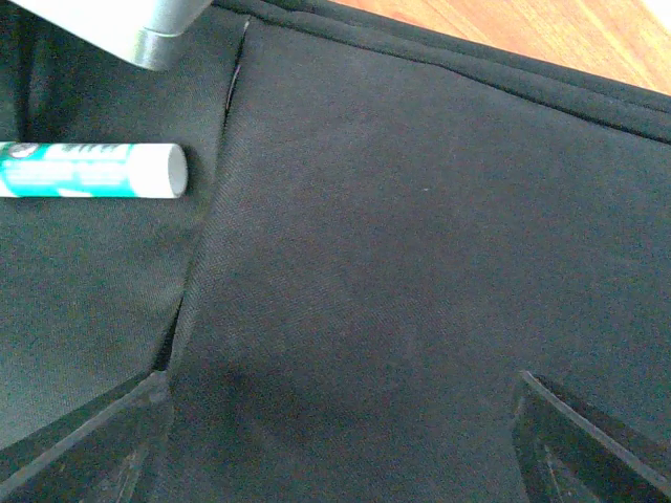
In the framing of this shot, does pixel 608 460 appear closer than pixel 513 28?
Yes

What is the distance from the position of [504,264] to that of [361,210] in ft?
0.196

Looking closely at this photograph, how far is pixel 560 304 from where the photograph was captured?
156mm

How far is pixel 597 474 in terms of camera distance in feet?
0.208

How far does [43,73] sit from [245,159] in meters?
0.097

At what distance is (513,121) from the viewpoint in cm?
16.8

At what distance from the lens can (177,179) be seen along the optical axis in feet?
0.487

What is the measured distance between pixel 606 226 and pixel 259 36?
0.158m

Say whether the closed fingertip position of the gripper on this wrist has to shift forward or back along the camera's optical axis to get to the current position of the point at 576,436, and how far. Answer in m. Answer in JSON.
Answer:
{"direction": "back", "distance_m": 0.027}

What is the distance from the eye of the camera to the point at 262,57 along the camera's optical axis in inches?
5.90

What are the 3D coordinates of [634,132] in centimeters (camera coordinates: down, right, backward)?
(-5.3, 13.4, -18.2)

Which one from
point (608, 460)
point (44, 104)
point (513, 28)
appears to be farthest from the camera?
point (513, 28)

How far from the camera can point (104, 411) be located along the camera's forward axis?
7.4cm

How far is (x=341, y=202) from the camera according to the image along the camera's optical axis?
0.138 meters

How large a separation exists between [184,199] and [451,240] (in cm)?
10.0

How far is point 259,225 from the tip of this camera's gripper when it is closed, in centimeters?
5.6

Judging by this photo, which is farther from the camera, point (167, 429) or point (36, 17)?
point (36, 17)

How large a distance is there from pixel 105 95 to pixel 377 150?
109 millimetres

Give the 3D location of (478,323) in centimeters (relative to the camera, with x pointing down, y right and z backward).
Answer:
(2.6, 5.1, -14.6)

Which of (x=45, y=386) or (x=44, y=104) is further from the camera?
(x=44, y=104)

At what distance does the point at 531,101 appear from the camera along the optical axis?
6.85 inches

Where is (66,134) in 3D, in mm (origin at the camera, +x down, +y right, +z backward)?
(-45, -105, -159)

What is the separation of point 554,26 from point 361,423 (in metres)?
0.340

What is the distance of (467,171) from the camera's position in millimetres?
157

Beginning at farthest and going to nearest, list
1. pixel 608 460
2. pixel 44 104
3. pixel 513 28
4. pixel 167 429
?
pixel 513 28
pixel 44 104
pixel 167 429
pixel 608 460

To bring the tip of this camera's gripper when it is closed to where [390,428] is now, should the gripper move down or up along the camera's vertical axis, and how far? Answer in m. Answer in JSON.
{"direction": "down", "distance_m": 0.023}

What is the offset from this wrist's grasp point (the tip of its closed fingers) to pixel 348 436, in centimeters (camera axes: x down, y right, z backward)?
(2.4, 0.3, -3.3)
